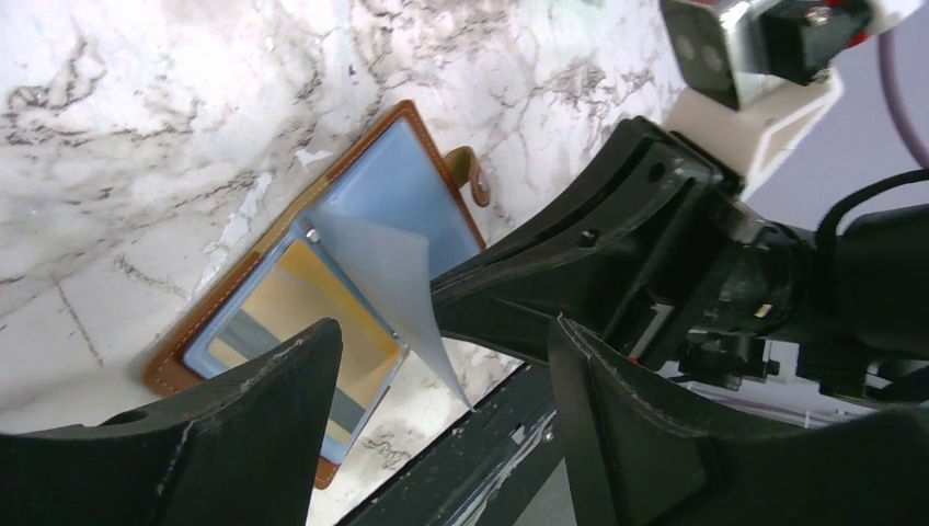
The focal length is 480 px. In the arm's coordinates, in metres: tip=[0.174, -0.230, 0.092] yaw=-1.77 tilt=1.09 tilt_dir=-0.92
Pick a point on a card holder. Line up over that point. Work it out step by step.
Card holder: at (391, 185)
Where the gripper would land: (295, 296)
Error right in the picture ~ 0.052 m
Error up in the picture ~ 0.047 m
Picture right, in the arm's axes = (cos(yaw), sin(yaw)) = (cos(-1.77), sin(-1.77)) = (-0.198, -0.980)
Picture up, in the arm's axes = (-sin(yaw), cos(yaw)) = (0.980, -0.198)
Move = error right * picture right + error up * picture up = 0.052 * (-0.198, -0.980) + 0.047 * (0.980, -0.198) = (0.036, -0.060) m
Goal = tip + move = (0.174, -0.230) + (0.036, -0.060) = (0.210, -0.290) m
Distance to move = sqrt(0.036**2 + (-0.060)**2) = 0.070 m
Lined up to begin with (within 0.02 m)? 0.070 >= 0.02, so no
